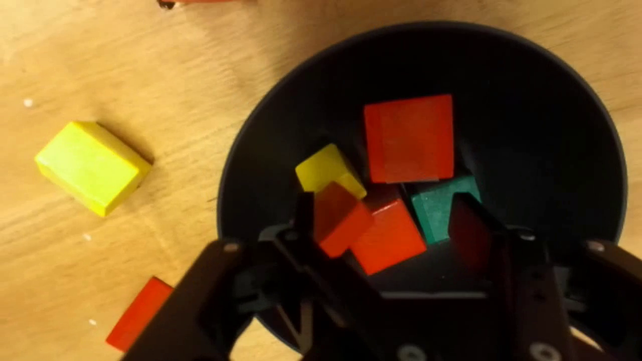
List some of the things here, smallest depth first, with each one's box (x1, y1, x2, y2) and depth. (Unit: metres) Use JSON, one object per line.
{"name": "red block", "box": [364, 95, 454, 183], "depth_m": 0.169}
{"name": "red block", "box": [314, 182, 374, 258], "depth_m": 0.171}
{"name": "black bowl", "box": [218, 22, 626, 290], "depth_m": 0.174}
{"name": "yellow block", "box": [35, 122, 151, 217], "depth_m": 0.187}
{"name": "green block", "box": [411, 175, 480, 244], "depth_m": 0.193}
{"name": "yellow block", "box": [295, 144, 367, 199], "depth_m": 0.194}
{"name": "red block", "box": [350, 186, 427, 275], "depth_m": 0.196}
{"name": "red block", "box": [106, 277, 173, 352], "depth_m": 0.244}

